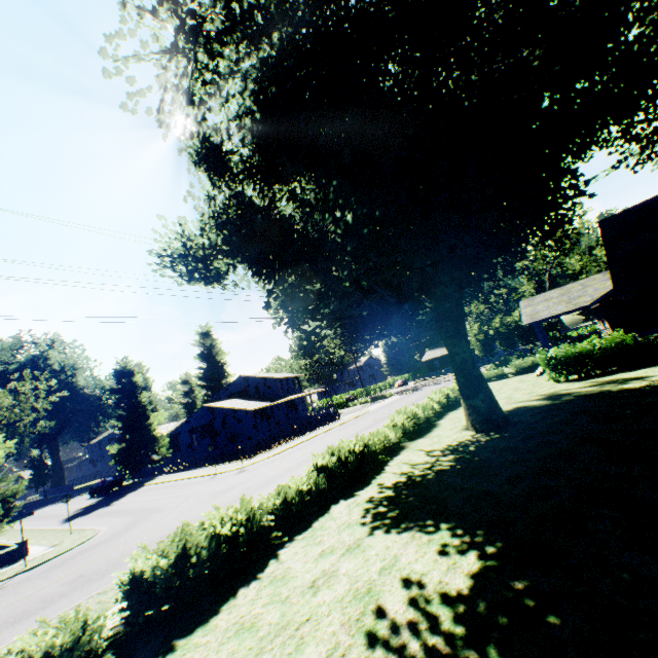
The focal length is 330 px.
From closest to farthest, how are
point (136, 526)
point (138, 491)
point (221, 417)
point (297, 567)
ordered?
point (297, 567) → point (136, 526) → point (138, 491) → point (221, 417)

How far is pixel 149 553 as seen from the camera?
8328mm

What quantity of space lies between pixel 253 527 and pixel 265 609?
9.36ft

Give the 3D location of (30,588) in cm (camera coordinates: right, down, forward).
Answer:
(-1127, 980, 1241)

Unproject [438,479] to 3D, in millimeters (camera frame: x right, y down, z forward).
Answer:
(3705, 5097, 11133)

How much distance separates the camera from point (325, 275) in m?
10.3

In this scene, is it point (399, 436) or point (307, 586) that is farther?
point (399, 436)

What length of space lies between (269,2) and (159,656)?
1466 cm

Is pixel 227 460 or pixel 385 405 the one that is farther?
pixel 385 405

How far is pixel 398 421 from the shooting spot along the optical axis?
19.5 meters

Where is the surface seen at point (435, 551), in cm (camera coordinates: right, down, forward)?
(227, 475, 702)

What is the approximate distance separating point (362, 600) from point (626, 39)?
23002 mm

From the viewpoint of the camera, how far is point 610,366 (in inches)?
804

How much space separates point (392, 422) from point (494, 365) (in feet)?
106

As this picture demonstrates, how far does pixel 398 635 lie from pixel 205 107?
1365 cm

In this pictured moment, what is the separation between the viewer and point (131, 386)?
140ft

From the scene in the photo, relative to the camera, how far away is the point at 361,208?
9078 mm

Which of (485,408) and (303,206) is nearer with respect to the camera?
(303,206)

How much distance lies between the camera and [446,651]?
4.57 metres

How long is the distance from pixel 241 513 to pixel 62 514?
32565 millimetres

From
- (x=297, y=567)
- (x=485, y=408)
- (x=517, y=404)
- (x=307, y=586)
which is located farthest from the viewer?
(x=517, y=404)

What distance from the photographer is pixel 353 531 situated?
361 inches

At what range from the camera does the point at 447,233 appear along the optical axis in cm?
1239
